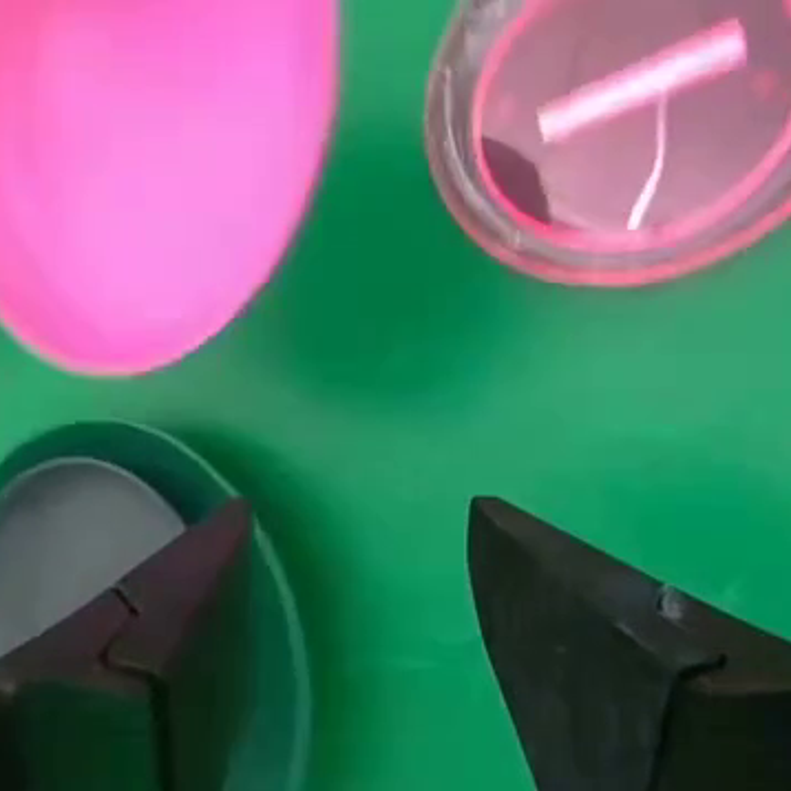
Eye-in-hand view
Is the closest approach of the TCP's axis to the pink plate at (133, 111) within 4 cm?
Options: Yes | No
No
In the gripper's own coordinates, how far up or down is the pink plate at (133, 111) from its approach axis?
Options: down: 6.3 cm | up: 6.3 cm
up: 6.3 cm
